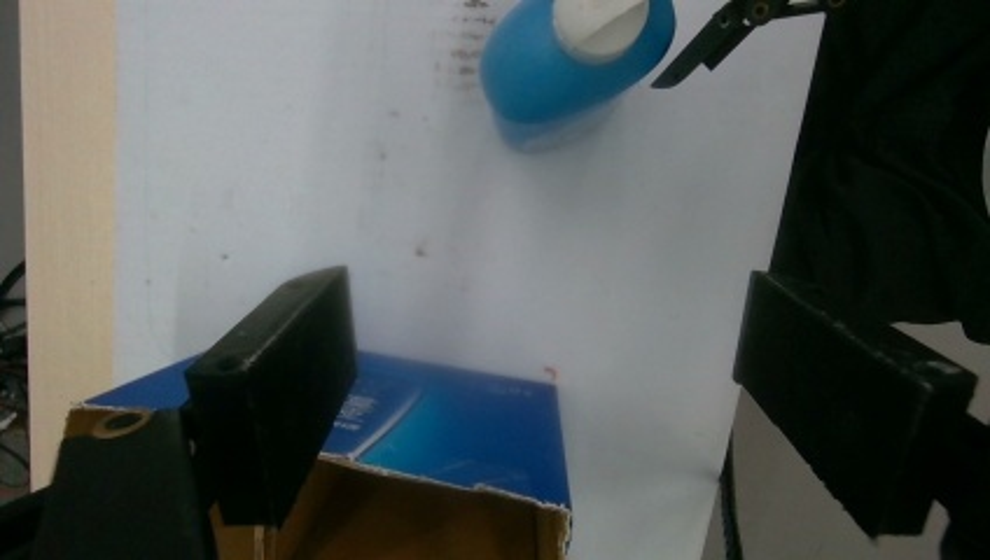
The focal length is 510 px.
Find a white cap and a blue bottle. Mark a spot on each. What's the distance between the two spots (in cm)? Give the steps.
White cap: pixel (598, 26), depth ≈ 17.3 cm
Blue bottle: pixel (573, 50), depth ≈ 18.4 cm
Gap across the image ≈ 0.8 cm
Depth gap = 18.4 - 17.3 = 1.1 cm
Straight-line distance = √(gap across the image² + depth gap²) = √(0.8² + 1.1²) = 1.4 cm
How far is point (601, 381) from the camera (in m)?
0.393
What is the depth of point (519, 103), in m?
0.217
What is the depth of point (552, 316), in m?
0.387
